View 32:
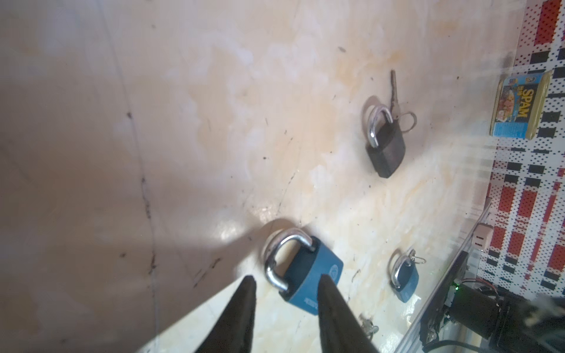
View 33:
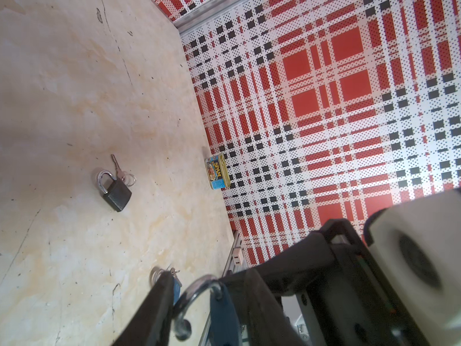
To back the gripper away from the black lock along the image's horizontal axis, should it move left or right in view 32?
left
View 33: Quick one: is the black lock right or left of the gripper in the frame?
left
